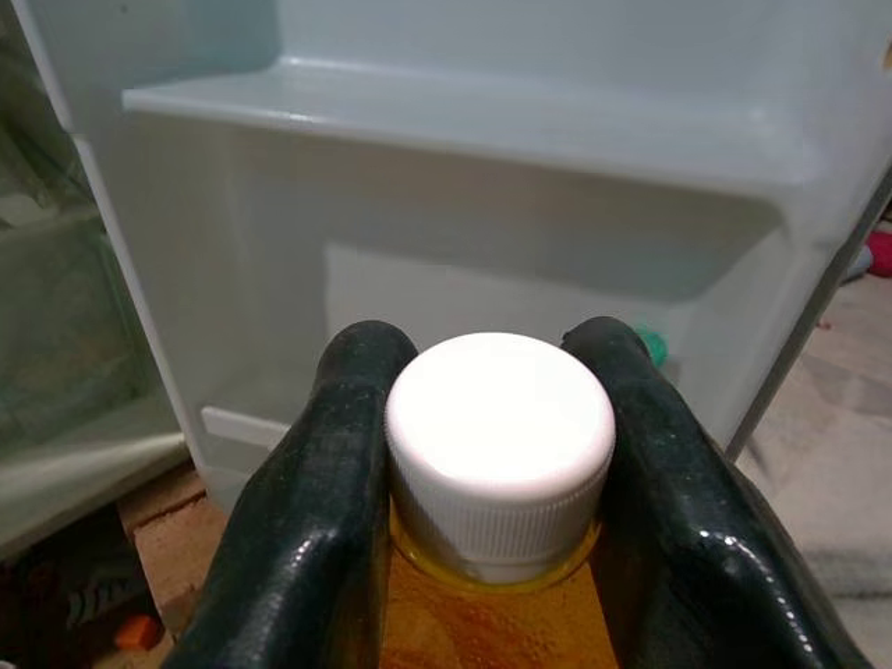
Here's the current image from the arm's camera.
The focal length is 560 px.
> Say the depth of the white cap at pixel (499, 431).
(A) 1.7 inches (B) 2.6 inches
B
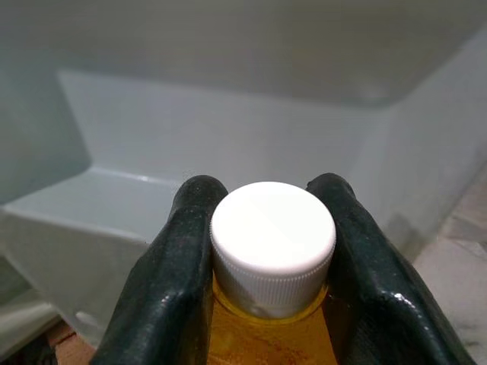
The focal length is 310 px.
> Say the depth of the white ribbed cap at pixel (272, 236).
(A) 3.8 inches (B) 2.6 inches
B
